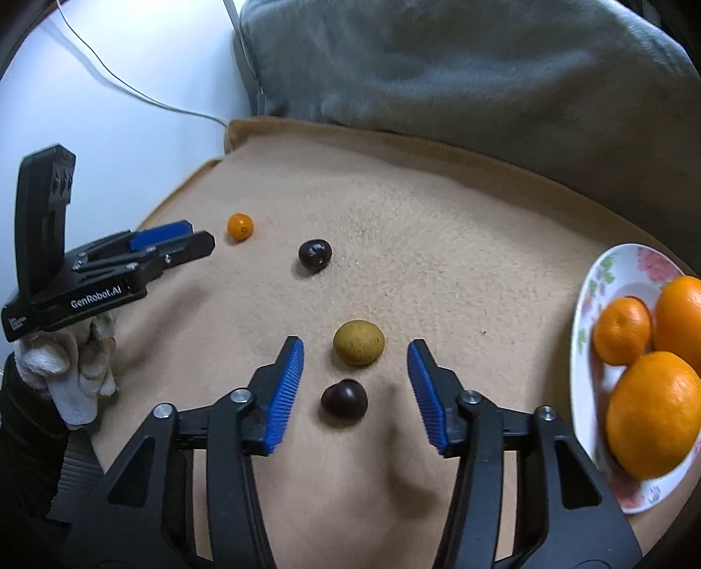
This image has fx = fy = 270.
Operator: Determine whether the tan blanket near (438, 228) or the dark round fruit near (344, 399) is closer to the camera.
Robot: The dark round fruit.
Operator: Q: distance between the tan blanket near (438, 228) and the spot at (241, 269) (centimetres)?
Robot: Roughly 15.8 centimetres.
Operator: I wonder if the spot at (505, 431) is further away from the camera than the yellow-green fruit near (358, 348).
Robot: No.
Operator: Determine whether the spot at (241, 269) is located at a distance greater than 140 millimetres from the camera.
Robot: Yes.
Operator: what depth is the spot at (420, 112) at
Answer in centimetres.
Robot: Roughly 19.0 centimetres.
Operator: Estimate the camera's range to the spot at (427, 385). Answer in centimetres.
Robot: Roughly 8.5 centimetres.
